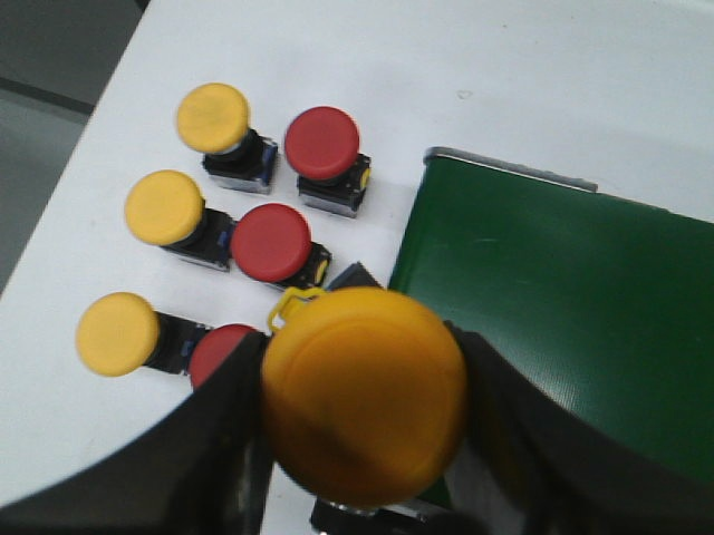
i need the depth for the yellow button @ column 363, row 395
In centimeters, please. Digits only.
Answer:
10.0
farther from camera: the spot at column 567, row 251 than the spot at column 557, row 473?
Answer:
Yes
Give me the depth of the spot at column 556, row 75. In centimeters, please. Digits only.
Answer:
34.8
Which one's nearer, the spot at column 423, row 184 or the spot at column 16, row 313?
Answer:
spot at column 423, row 184
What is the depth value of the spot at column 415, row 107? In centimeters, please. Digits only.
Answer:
35.1
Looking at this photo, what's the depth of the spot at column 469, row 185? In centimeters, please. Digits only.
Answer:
26.1
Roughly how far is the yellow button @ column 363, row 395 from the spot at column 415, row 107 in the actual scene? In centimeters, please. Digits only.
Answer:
27.8
